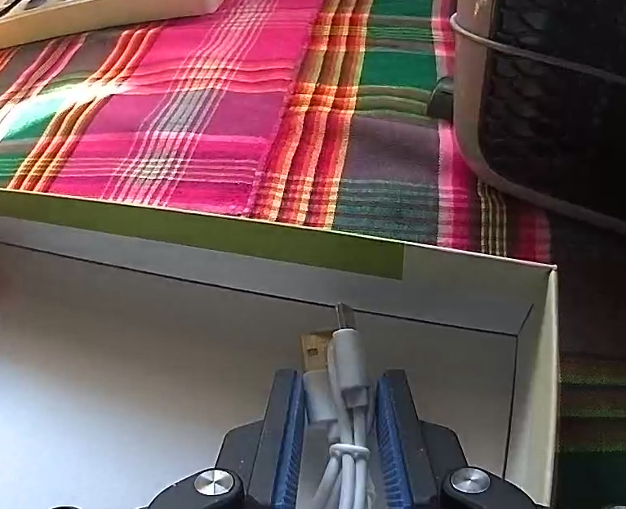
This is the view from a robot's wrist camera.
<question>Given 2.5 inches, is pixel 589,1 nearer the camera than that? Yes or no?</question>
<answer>no</answer>
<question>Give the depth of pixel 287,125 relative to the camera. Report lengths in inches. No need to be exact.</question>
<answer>about 8 inches</answer>
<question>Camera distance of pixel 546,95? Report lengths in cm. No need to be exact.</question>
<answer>about 13 centimeters</answer>
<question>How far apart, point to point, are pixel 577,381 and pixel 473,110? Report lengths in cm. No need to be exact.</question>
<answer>about 9 centimeters</answer>
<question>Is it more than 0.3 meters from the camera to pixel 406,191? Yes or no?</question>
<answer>no</answer>
